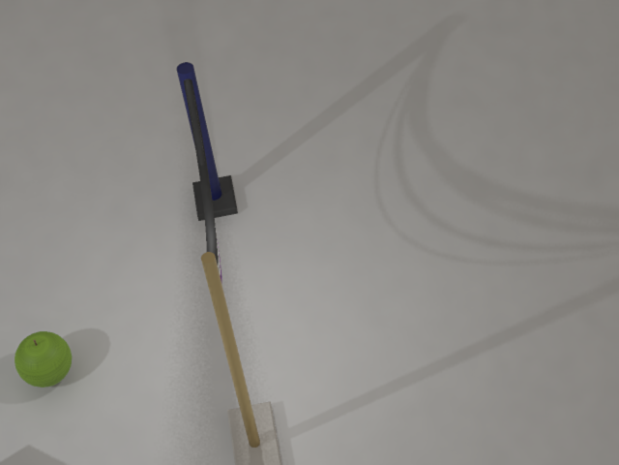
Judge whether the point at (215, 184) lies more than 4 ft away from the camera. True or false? true
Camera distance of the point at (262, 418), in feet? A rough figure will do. 5
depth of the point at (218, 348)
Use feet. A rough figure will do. 5
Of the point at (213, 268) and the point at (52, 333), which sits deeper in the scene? point at (52, 333)
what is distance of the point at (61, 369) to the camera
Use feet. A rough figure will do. 5
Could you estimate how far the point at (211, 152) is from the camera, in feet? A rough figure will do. 5
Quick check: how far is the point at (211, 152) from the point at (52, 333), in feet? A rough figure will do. 1
